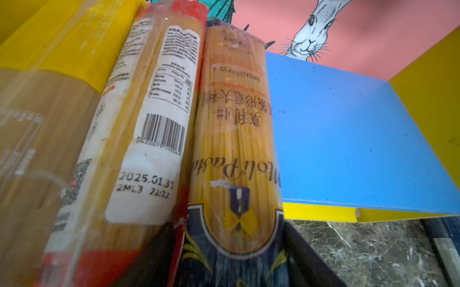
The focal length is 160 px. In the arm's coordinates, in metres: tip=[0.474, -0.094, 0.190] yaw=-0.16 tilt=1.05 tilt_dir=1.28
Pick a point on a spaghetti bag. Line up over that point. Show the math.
Spaghetti bag: pixel (233, 249)
Going straight down, the gripper lands at: (224, 231)
Error right in the picture ≈ -0.001 m
Error up in the picture ≈ -0.009 m
Picture right, in the arm's axes = (cos(yaw), sin(yaw)) = (cos(-0.16), sin(-0.16)) = (0.987, -0.159)
Picture up, in the arm's axes = (-sin(yaw), cos(yaw)) = (0.159, 0.987)
Move = error right × picture right + error up × picture up = -0.001 × (0.987, -0.159) + (-0.009) × (0.159, 0.987) = (-0.002, -0.009) m
Goal = tip + move = (0.474, -0.094) + (-0.002, -0.009) = (0.472, -0.103) m
Length of the move = √((-0.002)² + (-0.009)²) = 0.009 m
Already lined up (within 0.02 m)? 0.009 < 0.02, so yes
